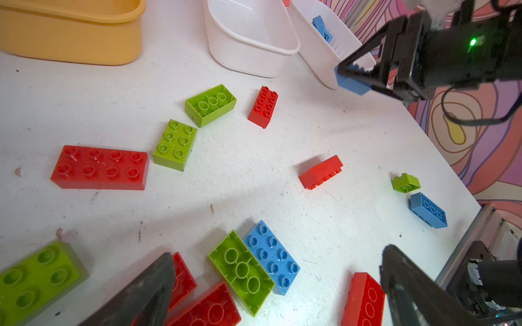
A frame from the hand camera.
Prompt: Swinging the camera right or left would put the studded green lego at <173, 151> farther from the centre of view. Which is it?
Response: Right.

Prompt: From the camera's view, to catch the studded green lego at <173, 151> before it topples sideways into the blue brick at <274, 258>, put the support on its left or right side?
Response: Right.

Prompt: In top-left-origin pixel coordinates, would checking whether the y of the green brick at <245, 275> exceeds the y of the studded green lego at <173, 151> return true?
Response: Yes.

